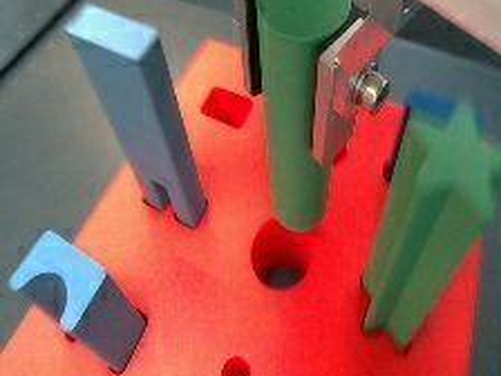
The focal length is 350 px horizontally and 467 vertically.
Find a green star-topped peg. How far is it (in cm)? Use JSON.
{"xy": [448, 184], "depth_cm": 10.7}
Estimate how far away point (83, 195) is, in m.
0.293
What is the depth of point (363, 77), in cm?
11.0
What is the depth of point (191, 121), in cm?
25.9
